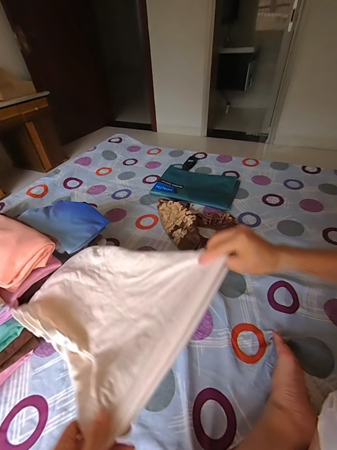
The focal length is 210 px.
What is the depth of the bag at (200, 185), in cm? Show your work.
Edge pixels: (159, 179), (235, 195)
True span: about 38.1 cm
Span in pixels = sqrt((235 - 159)^2 + (195 - 179)^2) = 78 px
Distance from the camera = focal length * true span / span in pixels = 210 * 38.1 / 78 = 102.6 cm
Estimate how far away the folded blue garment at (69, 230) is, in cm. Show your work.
Edge pixels: (27, 210), (78, 251)
True span: about 20.6 cm
Span in pixels = sqrt((78 - 27)^2 + (251 - 210)^2) = 65 px
Distance from the camera = focal length * true span / span in pixels = 210 * 20.6 / 65 = 66.6 cm
